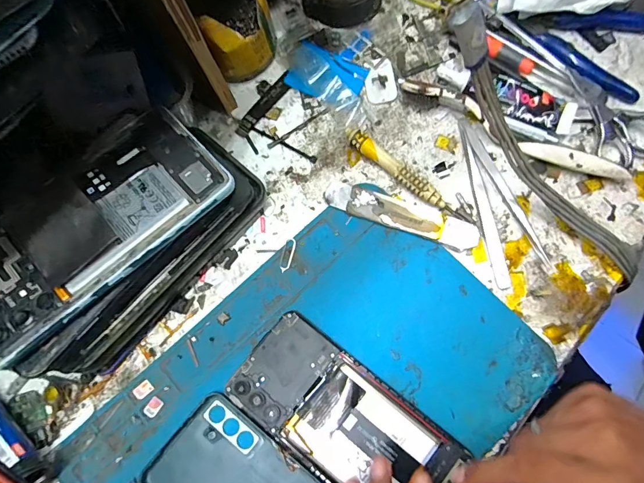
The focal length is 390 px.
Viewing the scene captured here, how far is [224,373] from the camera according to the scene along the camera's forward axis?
270mm

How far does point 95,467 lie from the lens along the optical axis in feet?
0.873

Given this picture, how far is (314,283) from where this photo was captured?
0.936 feet

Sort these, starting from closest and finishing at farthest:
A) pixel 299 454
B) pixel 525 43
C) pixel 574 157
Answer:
pixel 299 454
pixel 574 157
pixel 525 43

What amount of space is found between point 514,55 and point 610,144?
10.3 centimetres

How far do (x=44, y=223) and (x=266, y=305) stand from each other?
13.4 cm

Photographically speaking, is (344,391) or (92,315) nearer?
(92,315)

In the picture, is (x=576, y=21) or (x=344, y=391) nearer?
(x=344, y=391)

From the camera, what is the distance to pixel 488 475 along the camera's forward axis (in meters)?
0.187

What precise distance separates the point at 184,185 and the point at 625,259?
29.7cm

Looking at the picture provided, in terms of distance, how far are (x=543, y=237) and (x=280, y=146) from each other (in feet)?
0.698

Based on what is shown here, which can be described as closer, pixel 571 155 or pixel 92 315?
pixel 92 315

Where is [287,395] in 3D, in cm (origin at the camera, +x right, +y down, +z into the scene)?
(-2.2, 10.4, 25.6)

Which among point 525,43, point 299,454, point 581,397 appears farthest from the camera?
point 525,43

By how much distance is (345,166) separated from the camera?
0.311m

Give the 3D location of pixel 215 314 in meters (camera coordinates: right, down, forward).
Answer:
(-0.075, 0.054, 0.287)

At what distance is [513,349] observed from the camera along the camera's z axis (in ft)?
0.823

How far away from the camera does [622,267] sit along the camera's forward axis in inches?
10.14

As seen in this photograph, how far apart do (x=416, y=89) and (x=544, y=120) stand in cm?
10.1

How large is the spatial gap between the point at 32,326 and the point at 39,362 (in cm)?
2.1

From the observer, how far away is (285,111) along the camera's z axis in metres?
0.333

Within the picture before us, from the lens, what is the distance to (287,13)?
35.7 cm

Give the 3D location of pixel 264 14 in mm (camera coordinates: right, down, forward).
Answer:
(-39, -165, 312)
